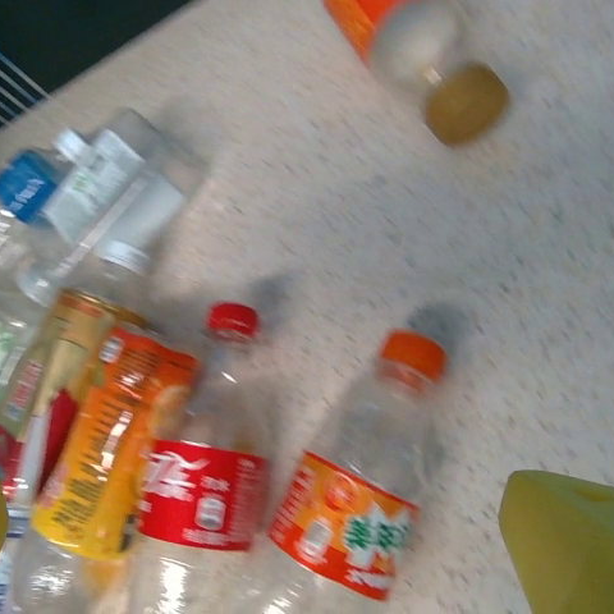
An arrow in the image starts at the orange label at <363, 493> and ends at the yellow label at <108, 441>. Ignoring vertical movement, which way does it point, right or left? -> Left
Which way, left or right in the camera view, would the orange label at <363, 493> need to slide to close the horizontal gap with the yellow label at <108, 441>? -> Left
